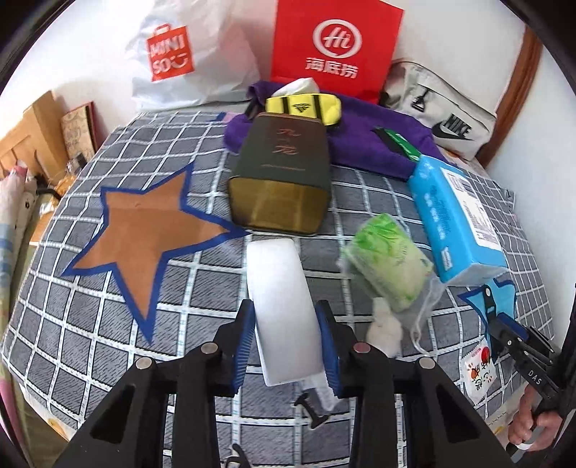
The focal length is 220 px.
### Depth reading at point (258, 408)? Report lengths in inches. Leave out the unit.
4.8

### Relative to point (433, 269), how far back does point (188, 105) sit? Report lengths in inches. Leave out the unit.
4.3

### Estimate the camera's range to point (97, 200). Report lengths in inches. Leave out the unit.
7.5

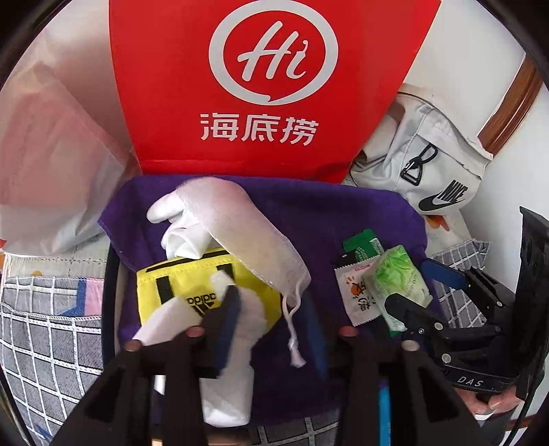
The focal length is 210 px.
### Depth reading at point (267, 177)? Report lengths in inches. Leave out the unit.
7.9

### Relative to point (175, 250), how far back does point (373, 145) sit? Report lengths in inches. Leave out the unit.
2.8

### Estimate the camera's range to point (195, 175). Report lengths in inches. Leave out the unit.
7.2

